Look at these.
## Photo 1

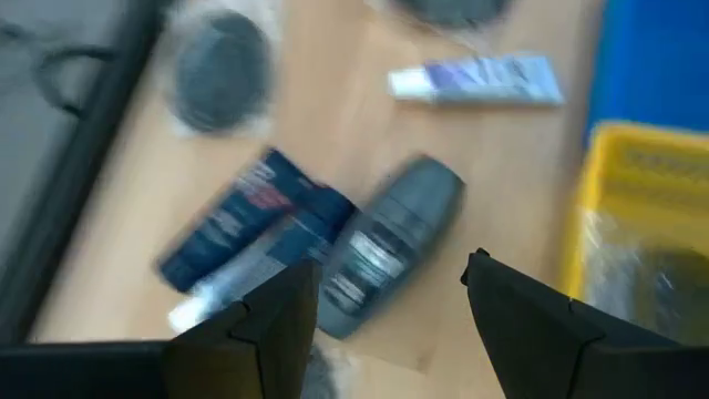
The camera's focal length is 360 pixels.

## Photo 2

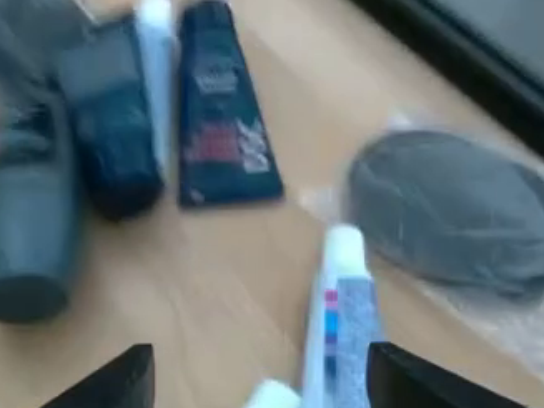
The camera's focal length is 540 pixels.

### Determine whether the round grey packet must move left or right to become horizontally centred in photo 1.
right

